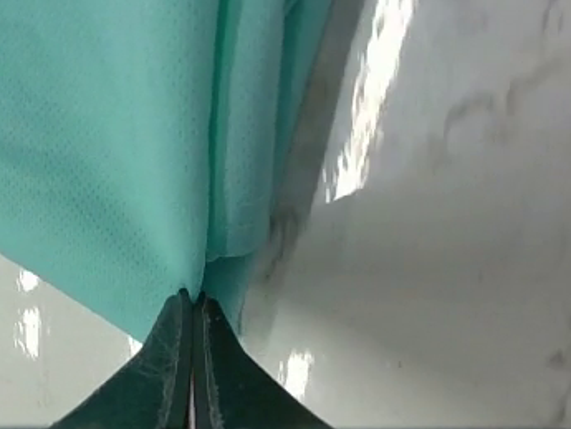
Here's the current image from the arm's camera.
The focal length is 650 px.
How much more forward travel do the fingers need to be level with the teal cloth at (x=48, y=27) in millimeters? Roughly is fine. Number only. 65
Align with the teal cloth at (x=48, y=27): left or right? left
